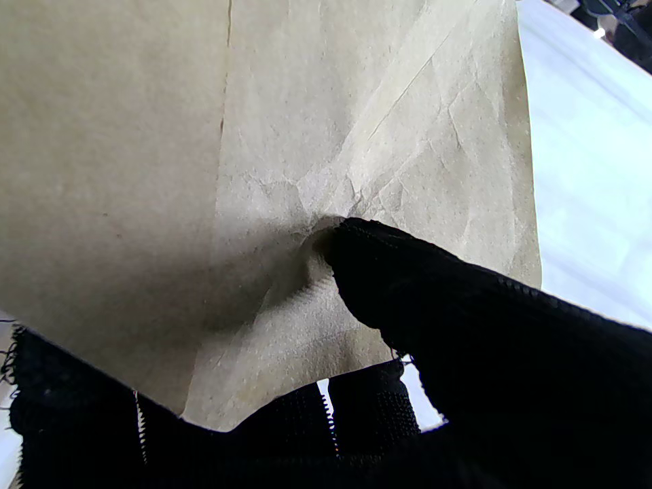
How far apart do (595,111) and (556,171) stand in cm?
21.7

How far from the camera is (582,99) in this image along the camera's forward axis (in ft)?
2.78

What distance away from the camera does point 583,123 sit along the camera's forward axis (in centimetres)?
82.6

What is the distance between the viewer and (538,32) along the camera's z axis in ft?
2.85

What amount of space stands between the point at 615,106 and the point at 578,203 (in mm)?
301

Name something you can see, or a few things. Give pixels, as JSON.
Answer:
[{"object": "creased envelope", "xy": [195, 170]}]

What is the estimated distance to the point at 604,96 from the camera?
0.88 metres

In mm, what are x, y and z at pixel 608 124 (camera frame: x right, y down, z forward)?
(592, -254, 851)

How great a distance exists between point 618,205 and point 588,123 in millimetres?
182

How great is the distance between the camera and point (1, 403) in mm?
396

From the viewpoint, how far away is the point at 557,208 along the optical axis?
731 millimetres

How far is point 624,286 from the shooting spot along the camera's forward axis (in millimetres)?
728

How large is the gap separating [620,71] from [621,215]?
0.39 metres

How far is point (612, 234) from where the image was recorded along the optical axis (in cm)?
75.9

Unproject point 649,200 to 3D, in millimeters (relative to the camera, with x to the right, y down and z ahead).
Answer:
(650, -89, 821)
